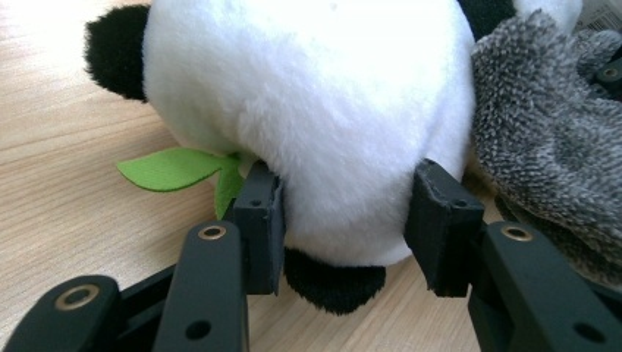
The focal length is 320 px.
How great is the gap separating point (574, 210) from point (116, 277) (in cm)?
16.9

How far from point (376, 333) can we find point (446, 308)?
0.045 metres

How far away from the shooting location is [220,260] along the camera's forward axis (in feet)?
0.197

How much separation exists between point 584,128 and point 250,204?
0.436 feet

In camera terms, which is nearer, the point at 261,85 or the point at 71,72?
the point at 261,85

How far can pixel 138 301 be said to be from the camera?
0.065 meters

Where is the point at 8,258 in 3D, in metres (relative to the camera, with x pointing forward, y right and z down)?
(0.112, -0.107, 0.029)

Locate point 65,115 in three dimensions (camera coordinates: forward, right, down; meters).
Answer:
(0.147, -0.115, -0.029)

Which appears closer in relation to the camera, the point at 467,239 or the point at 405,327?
the point at 467,239

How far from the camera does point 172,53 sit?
0.290ft

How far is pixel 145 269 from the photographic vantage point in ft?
0.410

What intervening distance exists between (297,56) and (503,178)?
3.80 inches

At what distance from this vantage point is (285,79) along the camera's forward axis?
79 millimetres

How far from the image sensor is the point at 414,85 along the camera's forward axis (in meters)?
0.089

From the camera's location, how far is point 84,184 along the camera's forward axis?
134 mm

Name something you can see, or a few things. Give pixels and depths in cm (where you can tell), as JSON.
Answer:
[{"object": "white fur", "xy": [316, 96]}, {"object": "green felt leaf", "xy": [172, 167], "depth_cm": 9.9}]

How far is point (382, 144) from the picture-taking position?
0.085 m

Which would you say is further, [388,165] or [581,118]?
[581,118]
